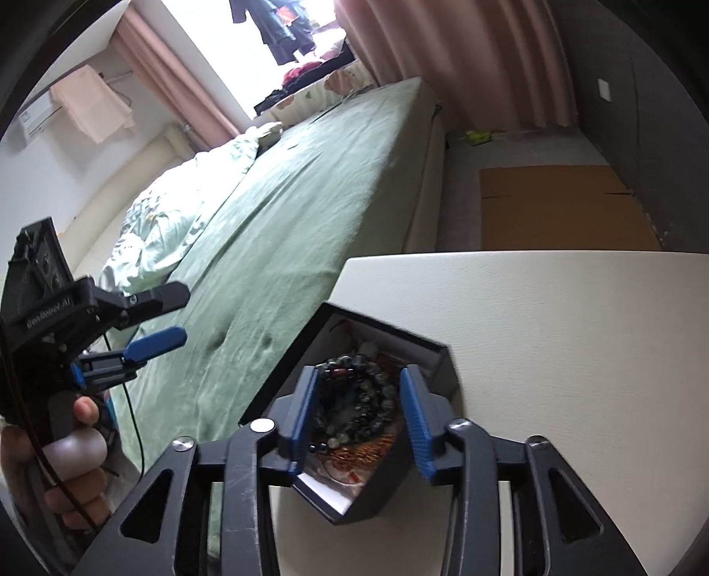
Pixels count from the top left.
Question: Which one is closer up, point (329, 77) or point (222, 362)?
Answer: point (222, 362)

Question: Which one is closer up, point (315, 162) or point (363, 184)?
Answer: point (363, 184)

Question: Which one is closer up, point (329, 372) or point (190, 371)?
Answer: point (329, 372)

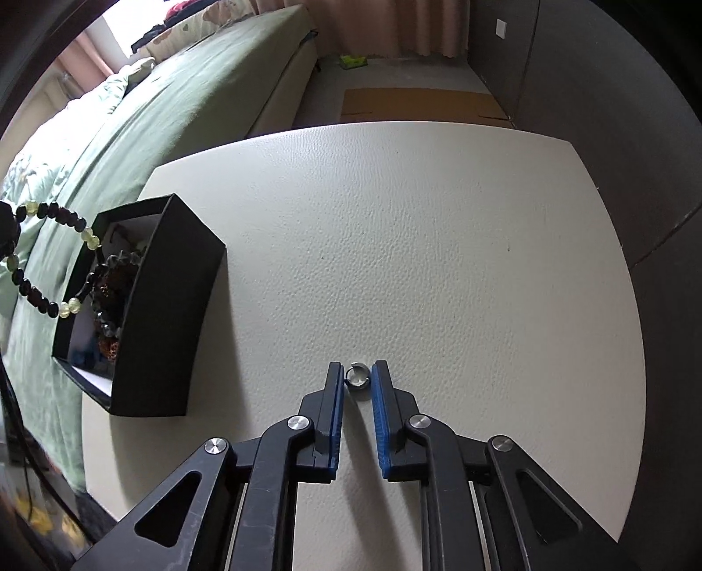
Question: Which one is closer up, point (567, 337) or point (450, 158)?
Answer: point (567, 337)

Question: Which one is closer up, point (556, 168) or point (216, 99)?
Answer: point (556, 168)

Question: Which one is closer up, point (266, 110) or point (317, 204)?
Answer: point (317, 204)

